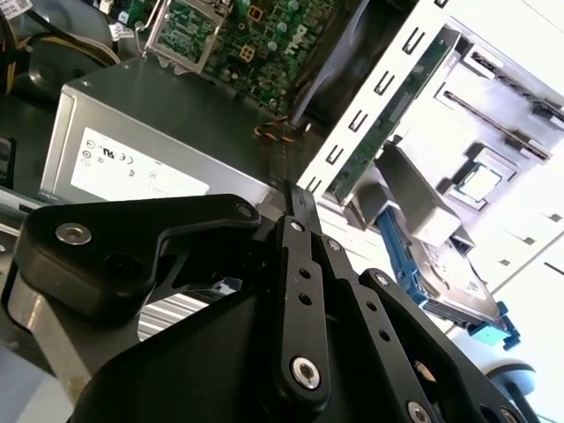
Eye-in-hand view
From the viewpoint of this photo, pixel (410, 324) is 10.1cm away.
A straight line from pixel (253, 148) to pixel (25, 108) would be 23.3cm long.
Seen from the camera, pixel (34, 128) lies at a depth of 30.7cm.
